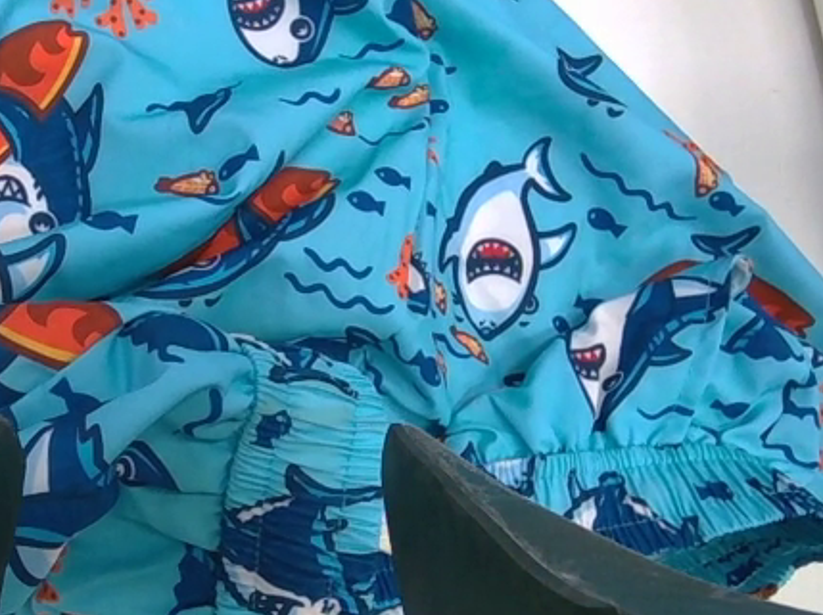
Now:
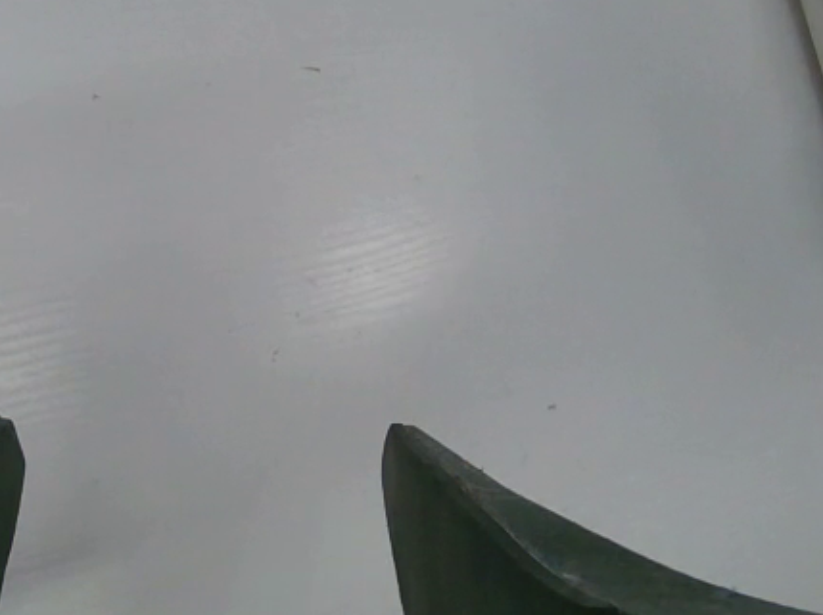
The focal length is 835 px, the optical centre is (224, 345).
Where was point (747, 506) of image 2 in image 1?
hidden
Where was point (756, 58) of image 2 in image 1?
[771, 67]
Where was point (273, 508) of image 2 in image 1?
hidden
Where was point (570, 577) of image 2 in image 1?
on the gripper
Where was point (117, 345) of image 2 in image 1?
hidden
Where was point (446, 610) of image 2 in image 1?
on the gripper
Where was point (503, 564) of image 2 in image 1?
on the gripper
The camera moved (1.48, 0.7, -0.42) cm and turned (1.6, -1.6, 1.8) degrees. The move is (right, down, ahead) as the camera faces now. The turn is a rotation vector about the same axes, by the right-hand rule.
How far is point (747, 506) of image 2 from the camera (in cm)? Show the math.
Same point in image 1: hidden, so can't triangulate
Depth by eye ≈ 37.2 cm
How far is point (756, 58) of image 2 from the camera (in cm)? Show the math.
Same point in image 1: (771, 67)
Lens distortion: small
Without the rotation = (771, 67) rotated by (-1.6, 1.6, -1.8) degrees = (791, 70)
Shift in x = 791 - 756 = 35 px
Pixels from centre = 791 - 224 = 567 px
Depth = (focal length * move right - pixels from centre * move ahead) / shift = (835 * 1.48 - 567 * (-0.42)) / 35 = (1235.8 - (-238.14)) / 35 = 1473.94 / 35 = 42.1 cm
